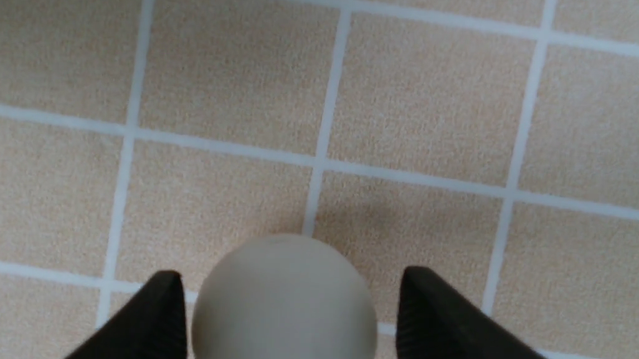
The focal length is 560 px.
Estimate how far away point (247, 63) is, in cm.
13.9
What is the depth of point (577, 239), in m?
0.14
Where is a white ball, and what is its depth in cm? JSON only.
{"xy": [283, 313], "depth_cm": 10.8}
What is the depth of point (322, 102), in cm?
14.0
